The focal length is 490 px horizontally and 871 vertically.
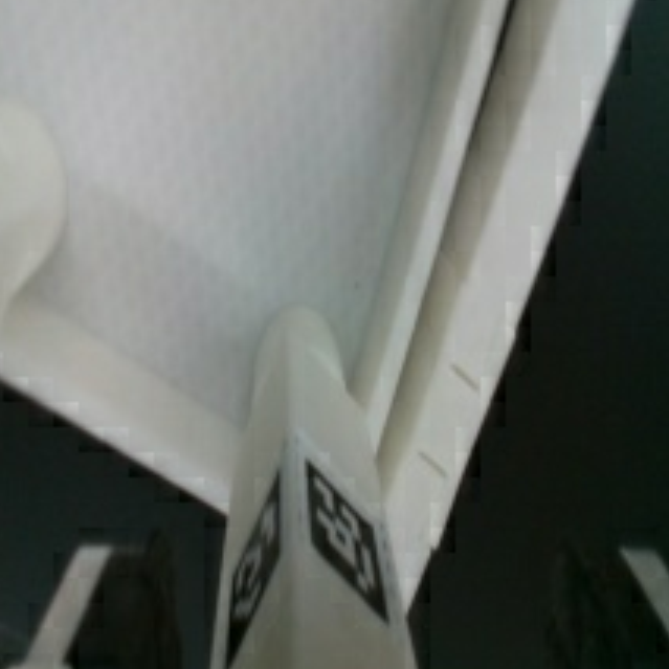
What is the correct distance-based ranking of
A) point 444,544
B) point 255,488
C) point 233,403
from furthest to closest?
point 444,544
point 233,403
point 255,488

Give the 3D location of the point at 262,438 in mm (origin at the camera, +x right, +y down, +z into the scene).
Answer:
(-20, 16, 137)

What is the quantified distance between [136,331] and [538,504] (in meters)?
0.17

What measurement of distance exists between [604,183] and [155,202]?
0.17m

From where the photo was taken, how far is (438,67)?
0.17 metres

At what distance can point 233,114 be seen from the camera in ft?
0.55

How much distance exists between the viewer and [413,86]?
0.17 m

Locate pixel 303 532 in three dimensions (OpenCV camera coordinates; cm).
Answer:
(-0.6, 2.2, 9.8)

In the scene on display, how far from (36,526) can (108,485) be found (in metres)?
0.03

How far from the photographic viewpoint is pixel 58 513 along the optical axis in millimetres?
191

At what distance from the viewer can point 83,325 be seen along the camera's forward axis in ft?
0.58

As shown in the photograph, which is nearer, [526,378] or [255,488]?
[255,488]

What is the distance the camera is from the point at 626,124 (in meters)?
0.19

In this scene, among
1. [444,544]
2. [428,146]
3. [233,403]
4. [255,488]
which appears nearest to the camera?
[255,488]

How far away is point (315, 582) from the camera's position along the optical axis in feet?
0.30

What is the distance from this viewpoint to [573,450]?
210mm

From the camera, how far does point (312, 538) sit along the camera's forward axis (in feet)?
0.32

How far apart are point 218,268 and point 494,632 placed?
151mm

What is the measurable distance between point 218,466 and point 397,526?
6.3 cm

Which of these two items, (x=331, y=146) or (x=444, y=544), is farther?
(x=444, y=544)

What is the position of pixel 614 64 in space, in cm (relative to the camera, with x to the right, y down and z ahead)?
(10.2, -5.6, 18.1)

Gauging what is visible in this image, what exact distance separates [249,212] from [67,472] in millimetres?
90
